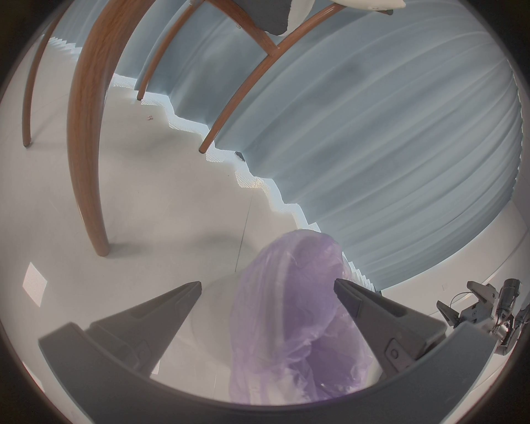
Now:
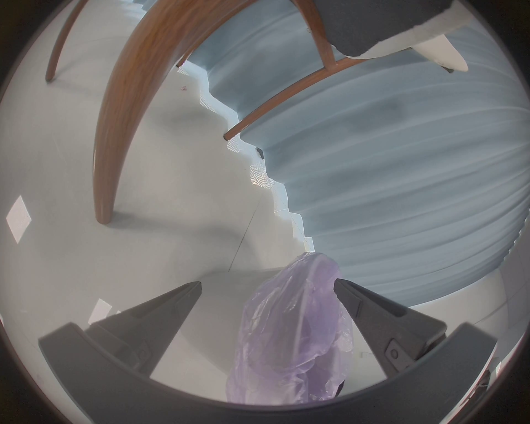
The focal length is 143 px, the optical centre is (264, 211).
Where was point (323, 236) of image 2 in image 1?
[327, 219]
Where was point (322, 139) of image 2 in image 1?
[292, 123]
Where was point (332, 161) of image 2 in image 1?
[310, 141]
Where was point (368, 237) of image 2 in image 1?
[372, 206]
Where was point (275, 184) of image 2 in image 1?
[264, 181]
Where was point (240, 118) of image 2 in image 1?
[209, 129]
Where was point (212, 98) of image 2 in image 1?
[179, 119]
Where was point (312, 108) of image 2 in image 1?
[273, 97]
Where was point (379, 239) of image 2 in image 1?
[384, 205]
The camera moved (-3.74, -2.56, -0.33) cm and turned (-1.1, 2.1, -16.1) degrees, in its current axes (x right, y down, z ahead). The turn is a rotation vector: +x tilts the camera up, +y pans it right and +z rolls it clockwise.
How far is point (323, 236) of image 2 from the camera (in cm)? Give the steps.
In image 1: (327, 219)
Lens distortion: small
Corrected for the turn = (327, 219) rotated by (1.1, -2.1, 16.1) degrees = (317, 232)
Shift in x = 317 − 323 = -6 px, too small to triangulate
Depth by eye ≈ 80.7 cm
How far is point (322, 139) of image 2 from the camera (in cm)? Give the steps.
In image 1: (292, 123)
Lens distortion: too large to triangulate
Depth by eye ≈ 45.4 cm
